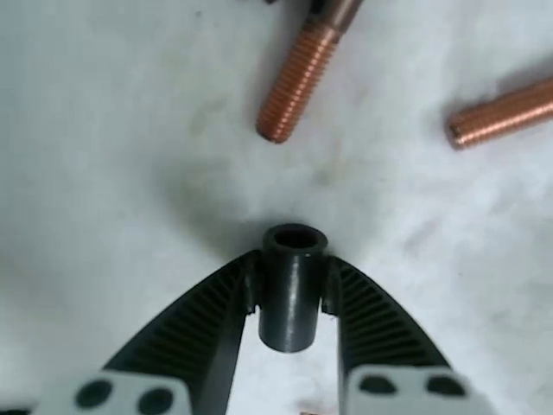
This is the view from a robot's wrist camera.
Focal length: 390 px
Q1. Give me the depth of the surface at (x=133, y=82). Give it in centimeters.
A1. 10.6 cm.

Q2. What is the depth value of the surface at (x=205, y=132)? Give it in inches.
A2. 4.4 in.

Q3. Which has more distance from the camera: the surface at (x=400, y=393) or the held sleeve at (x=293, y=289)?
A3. The held sleeve at (x=293, y=289).

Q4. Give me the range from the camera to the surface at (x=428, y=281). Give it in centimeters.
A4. 13.1 cm.

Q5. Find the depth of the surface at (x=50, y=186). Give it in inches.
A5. 4.8 in.

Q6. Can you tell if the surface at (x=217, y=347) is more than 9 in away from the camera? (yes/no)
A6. No.

